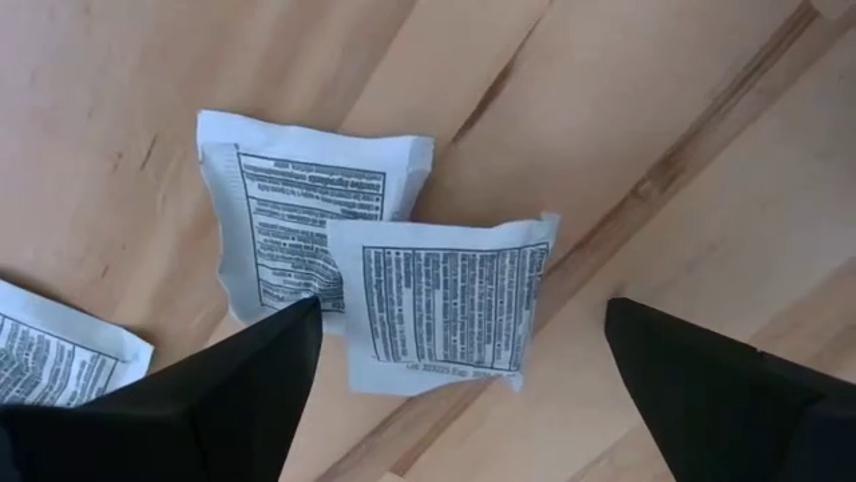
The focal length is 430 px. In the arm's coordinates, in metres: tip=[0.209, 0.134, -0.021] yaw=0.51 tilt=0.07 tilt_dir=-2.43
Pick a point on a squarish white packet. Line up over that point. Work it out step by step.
Squarish white packet: pixel (444, 305)
Going straight down, the gripper lands at: (471, 320)
Gap right in the image ≈ -0.006 m
Gap up in the image ≈ 0.010 m
Image right, in the arm's axes = (cos(yaw), sin(yaw)) = (cos(0.51), sin(0.51)) = (0.873, 0.488)
Image up, in the arm's axes = (-sin(yaw), cos(yaw)) = (-0.488, 0.873)
Move = gap right × image right + gap up × image up = -0.006 × (0.873, 0.488) + 0.010 × (-0.488, 0.873) = (-0.010, 0.006) m
Target = tip + move = (0.209, 0.134) + (-0.010, 0.006) = (0.199, 0.140) m
Distance to move = √((-0.010)² + 0.006²) = 0.012 m
Lined up before moving (within 0.02 m)? 0.012 < 0.02, so yes
